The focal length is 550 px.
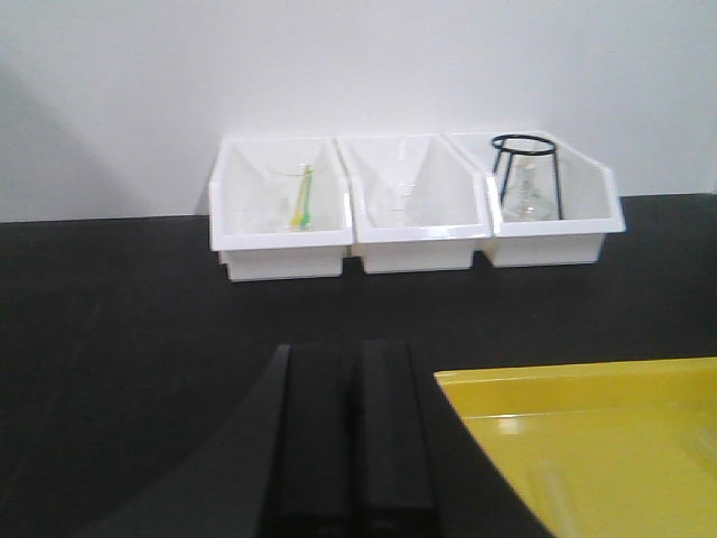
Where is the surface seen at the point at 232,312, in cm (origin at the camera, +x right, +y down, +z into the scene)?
(-12.4, 7.2, 60.0)

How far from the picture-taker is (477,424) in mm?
451

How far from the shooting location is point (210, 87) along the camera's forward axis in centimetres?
75.6

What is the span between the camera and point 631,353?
539 millimetres

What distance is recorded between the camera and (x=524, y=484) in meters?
0.401

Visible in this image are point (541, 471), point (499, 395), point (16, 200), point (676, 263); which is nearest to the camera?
point (541, 471)

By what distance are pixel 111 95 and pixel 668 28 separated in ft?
2.573

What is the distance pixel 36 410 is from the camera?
468 millimetres

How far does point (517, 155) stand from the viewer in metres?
0.689

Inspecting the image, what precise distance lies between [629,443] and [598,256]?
1.096 ft

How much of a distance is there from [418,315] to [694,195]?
1.984 feet

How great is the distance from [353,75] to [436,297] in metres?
0.343

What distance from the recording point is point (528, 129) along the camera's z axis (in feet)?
2.769

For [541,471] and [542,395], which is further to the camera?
[542,395]

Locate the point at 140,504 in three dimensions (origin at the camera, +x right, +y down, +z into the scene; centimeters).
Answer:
(-2.4, 3.1, 6.6)

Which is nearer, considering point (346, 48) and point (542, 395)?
point (542, 395)

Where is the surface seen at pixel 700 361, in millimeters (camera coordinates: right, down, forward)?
(300, 99, 475)

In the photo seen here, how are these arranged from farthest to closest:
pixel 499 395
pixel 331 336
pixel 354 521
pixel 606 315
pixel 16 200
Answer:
pixel 16 200
pixel 606 315
pixel 331 336
pixel 499 395
pixel 354 521

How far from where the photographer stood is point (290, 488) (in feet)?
0.256

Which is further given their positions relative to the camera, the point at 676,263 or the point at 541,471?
the point at 676,263

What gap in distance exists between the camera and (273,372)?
0.104 m

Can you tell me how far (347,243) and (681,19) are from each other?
601 mm

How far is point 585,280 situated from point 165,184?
1.909 feet
